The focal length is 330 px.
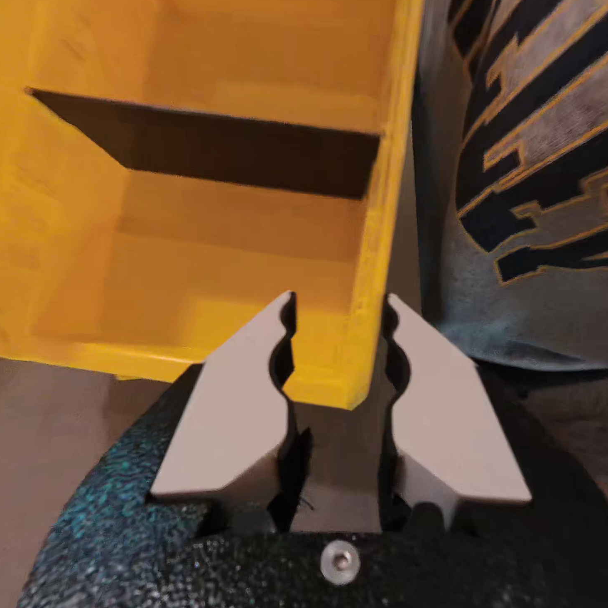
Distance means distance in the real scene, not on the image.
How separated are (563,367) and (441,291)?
136mm

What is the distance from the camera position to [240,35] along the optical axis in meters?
0.29

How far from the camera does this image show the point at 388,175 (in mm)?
161

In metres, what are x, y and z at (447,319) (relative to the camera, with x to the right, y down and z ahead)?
(0.128, 0.016, 0.283)

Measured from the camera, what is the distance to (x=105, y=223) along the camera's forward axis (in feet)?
0.90

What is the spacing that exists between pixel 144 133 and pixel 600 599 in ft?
0.90

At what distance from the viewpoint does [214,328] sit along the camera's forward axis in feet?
0.85

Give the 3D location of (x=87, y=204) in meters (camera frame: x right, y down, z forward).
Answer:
(-0.148, -0.067, 0.257)

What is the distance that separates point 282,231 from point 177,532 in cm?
23.1

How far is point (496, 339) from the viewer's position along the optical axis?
25.7 centimetres

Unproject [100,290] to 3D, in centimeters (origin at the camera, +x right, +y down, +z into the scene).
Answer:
(-15.1, -0.7, 27.3)

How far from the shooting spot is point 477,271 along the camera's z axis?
0.23 meters

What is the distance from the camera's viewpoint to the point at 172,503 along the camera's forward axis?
61mm

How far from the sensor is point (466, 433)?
6.8 cm

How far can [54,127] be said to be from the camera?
22.9 cm

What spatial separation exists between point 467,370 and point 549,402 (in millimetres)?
993

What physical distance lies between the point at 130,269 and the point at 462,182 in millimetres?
247

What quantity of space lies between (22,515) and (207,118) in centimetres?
29.9
